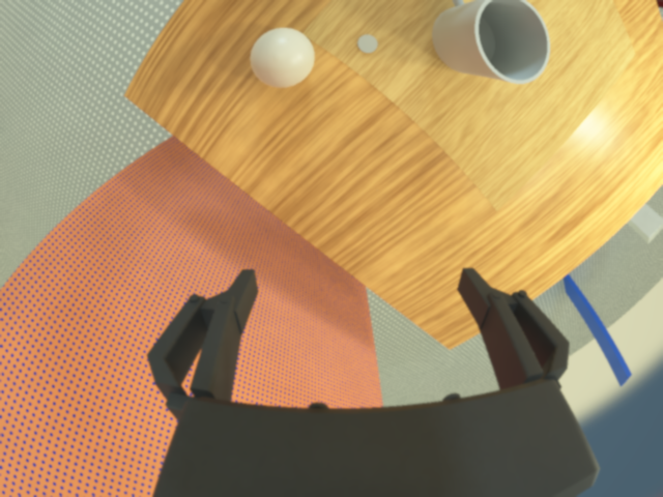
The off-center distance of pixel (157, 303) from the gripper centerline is 27.1 cm to the left.
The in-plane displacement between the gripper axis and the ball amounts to 5.4 cm to the left and 12.6 cm up.
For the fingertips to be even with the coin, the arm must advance 16.8 cm.
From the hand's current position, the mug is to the right.
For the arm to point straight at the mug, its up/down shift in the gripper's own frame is 17.8 cm up.
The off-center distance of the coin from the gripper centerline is 1.8 cm to the right.
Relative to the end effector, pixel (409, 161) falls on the right.
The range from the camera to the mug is 18.6 cm.
